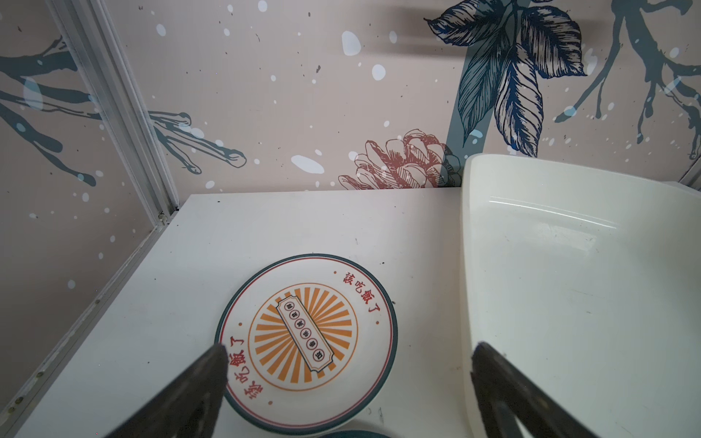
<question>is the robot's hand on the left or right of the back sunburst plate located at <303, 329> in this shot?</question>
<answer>Right.</answer>
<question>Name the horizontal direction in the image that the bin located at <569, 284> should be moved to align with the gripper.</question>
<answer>Left.</answer>
